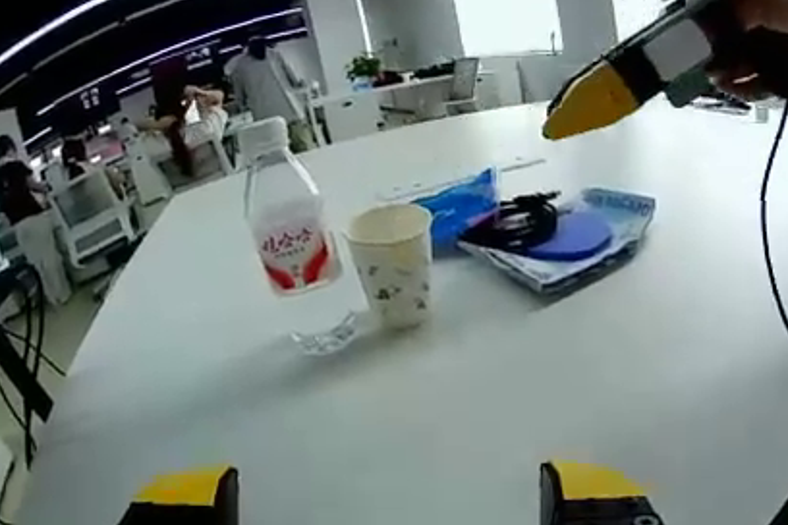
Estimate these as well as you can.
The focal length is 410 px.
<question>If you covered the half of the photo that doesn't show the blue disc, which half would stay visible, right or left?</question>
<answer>Right</answer>
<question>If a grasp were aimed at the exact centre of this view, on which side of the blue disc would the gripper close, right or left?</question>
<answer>Left</answer>
